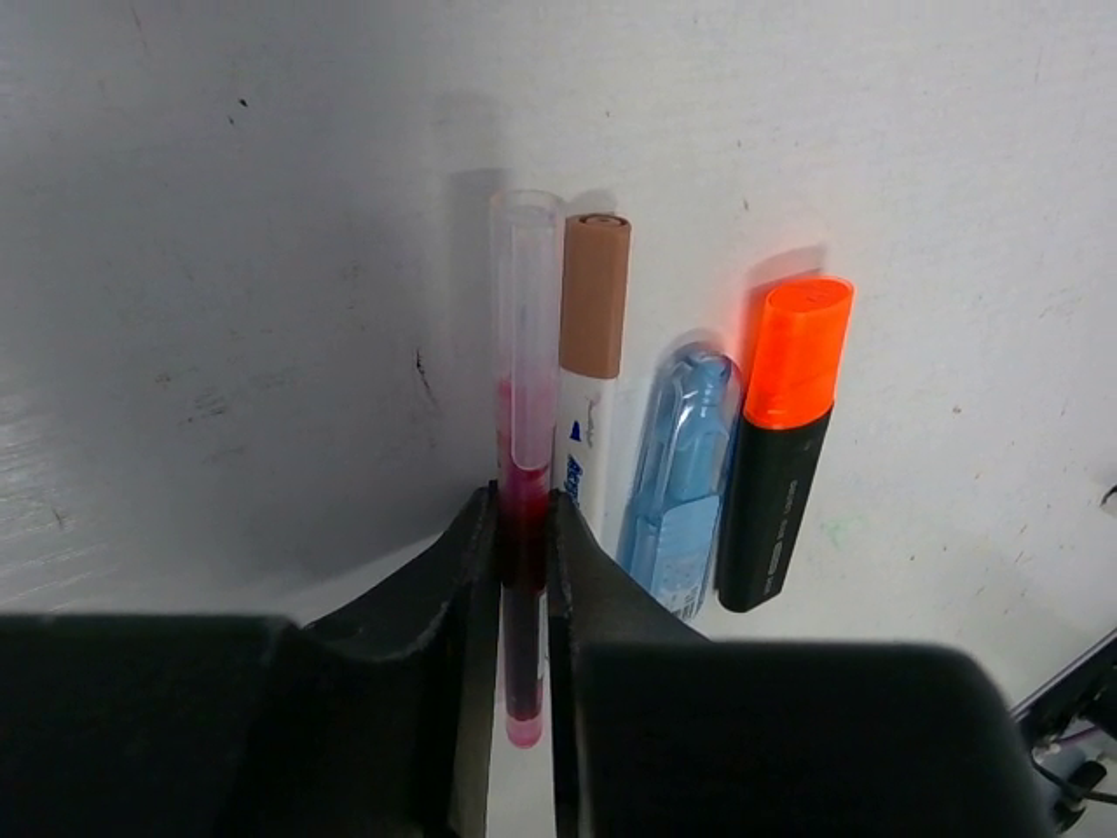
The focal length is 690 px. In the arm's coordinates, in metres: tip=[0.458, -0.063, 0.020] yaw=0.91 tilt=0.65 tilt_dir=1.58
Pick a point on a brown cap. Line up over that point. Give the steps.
Brown cap: at (596, 271)
Spot straight below the gripper: (514, 489)
Gap right in the picture ≈ 0.014 m
Gap up in the picture ≈ 0.051 m
Picture right, in the arm's axes = (cos(yaw), sin(yaw)) = (cos(0.91), sin(0.91)) = (0.614, 0.790)
Picture up, in the arm's axes = (-sin(yaw), cos(yaw)) = (-0.790, 0.614)
Move = gap right * picture right + gap up * picture up = 0.014 * (0.614, 0.790) + 0.051 * (-0.790, 0.614) = (-0.032, 0.042) m
Target = tip + move = (0.458, -0.063) + (-0.032, 0.042) = (0.426, -0.021) m
Distance to move = sqrt((-0.032)^2 + 0.042^2) = 0.053 m
Lined up before moving (within 0.02 m)? 0.053 >= 0.02, so no
